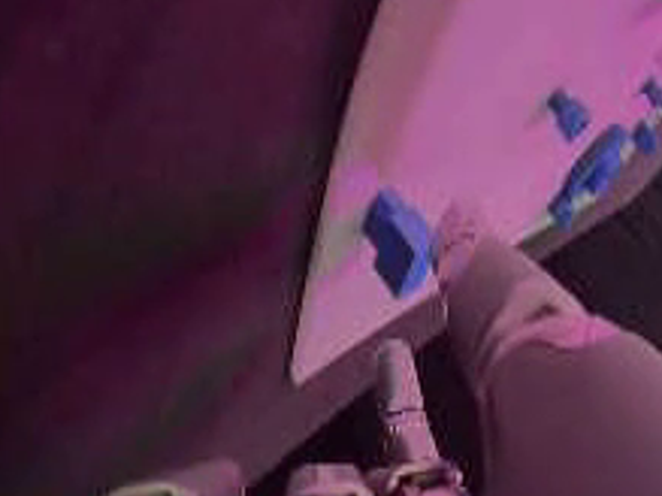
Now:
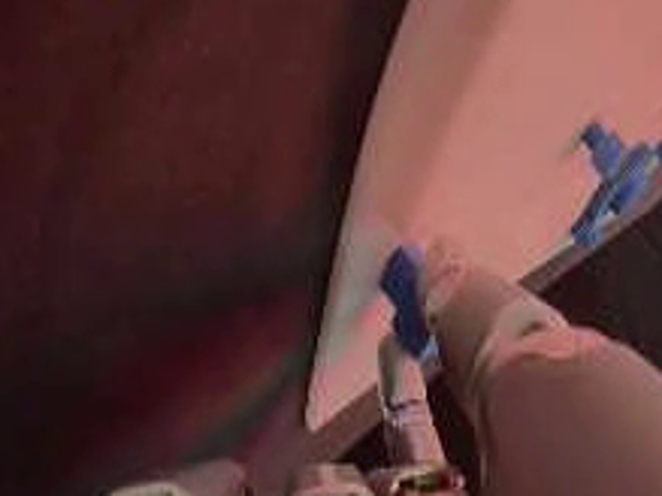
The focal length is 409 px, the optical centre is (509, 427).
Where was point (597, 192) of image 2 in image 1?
[571, 171]
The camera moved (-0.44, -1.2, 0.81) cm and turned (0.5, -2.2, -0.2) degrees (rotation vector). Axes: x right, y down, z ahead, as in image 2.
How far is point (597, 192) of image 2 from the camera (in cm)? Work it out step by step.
Same point in image 1: (571, 171)
Lens distortion: too large to triangulate
Depth ≈ 26.2 cm
